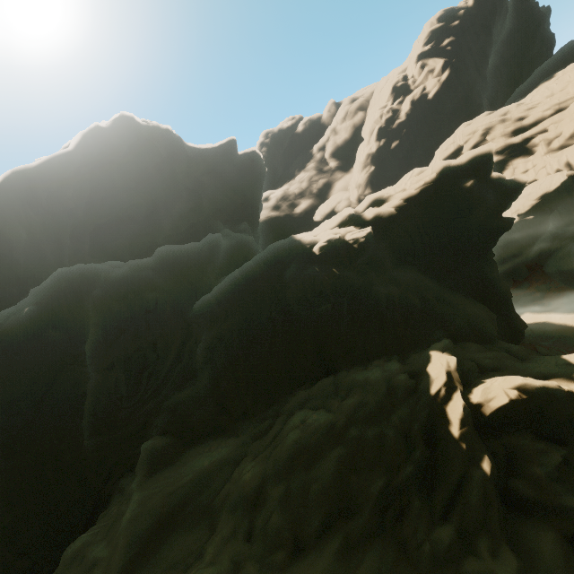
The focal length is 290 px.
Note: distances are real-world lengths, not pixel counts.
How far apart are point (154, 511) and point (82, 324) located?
12.2 m

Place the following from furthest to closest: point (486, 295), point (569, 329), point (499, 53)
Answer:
point (499, 53) > point (569, 329) > point (486, 295)

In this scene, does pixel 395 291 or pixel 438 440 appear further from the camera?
pixel 395 291

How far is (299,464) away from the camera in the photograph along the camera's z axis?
40.5ft

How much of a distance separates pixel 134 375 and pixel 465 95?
7225cm

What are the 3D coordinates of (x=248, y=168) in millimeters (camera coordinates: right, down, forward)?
(-6583, -20522, 49562)

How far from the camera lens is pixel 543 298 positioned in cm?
3212

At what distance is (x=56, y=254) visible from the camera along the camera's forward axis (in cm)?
3316

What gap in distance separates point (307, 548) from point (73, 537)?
1781cm

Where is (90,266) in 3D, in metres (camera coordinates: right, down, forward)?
(-13.71, -1.41, 19.98)

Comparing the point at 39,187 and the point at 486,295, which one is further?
the point at 39,187

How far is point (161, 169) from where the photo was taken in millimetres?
37531

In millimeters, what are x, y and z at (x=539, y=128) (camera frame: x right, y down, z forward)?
(31806, -19942, 36156)

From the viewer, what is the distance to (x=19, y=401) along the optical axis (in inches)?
658

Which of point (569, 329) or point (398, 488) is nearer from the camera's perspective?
point (398, 488)

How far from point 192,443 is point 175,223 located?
3011 cm

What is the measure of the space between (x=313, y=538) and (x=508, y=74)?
86674 mm

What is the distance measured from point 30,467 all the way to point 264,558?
16083mm

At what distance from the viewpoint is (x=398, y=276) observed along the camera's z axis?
66.0 ft

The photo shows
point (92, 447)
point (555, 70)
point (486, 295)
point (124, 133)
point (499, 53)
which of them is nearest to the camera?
point (92, 447)

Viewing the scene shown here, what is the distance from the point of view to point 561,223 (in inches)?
1336

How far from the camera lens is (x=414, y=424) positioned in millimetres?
11625

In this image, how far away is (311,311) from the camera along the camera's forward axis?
62.7 feet
